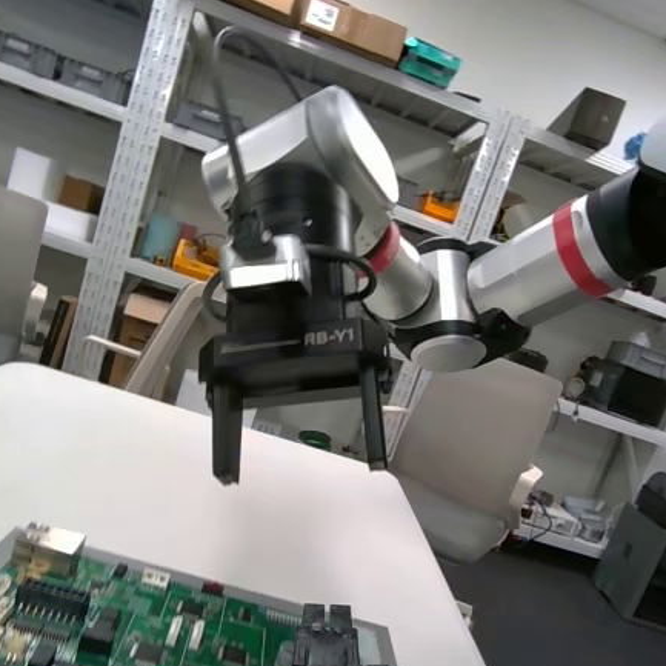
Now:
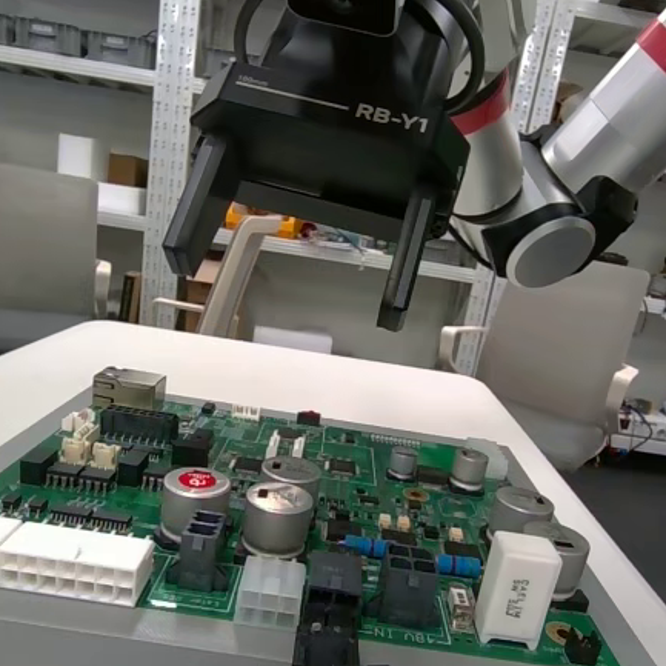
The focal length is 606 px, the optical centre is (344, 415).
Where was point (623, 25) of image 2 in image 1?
[566, 154]
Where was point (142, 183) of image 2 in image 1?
[94, 210]
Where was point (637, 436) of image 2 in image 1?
[538, 526]
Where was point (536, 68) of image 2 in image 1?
[486, 175]
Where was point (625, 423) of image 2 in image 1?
[528, 513]
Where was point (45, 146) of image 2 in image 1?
[0, 154]
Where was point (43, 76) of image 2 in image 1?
[10, 87]
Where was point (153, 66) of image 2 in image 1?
[124, 103]
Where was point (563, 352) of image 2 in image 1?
[477, 445]
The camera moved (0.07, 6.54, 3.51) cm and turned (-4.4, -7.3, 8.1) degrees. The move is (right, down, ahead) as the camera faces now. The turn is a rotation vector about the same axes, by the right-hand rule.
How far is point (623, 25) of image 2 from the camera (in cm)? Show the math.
Match in image 1: (566, 154)
Lens distortion: too large to triangulate
Estimated depth ≈ 261.1 cm
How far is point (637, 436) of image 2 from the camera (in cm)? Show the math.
Match in image 1: (538, 526)
Lens distortion: small
Without the rotation = (538, 526) rotated by (4.4, 7.3, -8.1) degrees = (636, 448)
Disparity in y = 448 - 436 = 12 px
Pixels from centre = 448 - 415 = 33 px
Depth = (focal length × move down - pixels from centre × move ahead) / disparity = (606 × 6.54 - 33 × 3.51) / 12 = (3963.24 - 115.83) / 12 = 3847.41 / 12 = 320.6 cm
